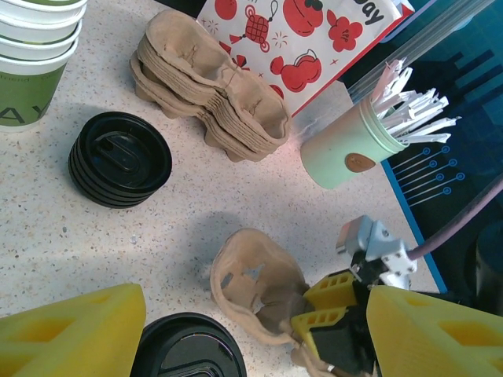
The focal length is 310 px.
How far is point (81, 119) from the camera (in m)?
0.341
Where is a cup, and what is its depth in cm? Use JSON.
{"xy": [355, 143], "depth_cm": 49.0}
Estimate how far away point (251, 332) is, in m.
0.281
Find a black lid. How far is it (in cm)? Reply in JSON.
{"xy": [184, 345], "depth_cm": 18.4}
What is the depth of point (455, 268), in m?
0.701
